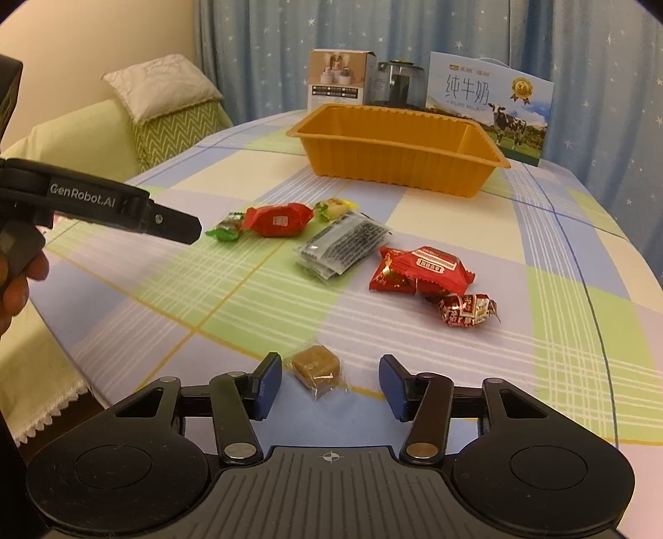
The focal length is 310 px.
Work out how far the surface at [545, 428] is from the camera's viewpoint.
(A) 2.2 in
(B) 3.4 in
(A) 2.2 in
Work out whether the surface at [237, 98] or the surface at [131, 286] is the more distant one.
(A) the surface at [237, 98]
(B) the surface at [131, 286]
(A) the surface at [237, 98]
Let me know the depth of the surface at [458, 166].
(A) 12.6 in
(B) 23.4 in
(A) 12.6 in
Less than 6.9 in from the camera: is that where the surface at [138, 279] is?
(A) Yes
(B) No
(B) No
Estimate the distance that separates the surface at [131, 286] and the surface at [138, 279].
0.4 in
